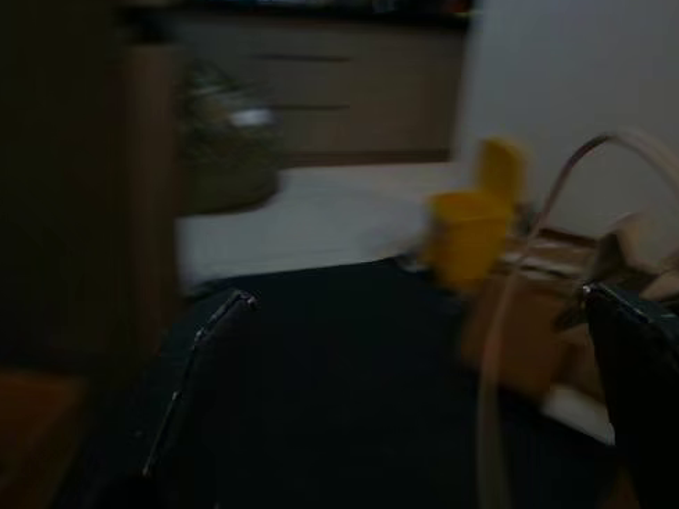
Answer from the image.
Question: Find the distance between point 146,432 and the camera.
Answer: 73 mm

Question: Find the distance between point 156,362 and the camera.
Answer: 87 mm

Question: Find the distance between point 596,330 and the camera.
Answer: 104 mm

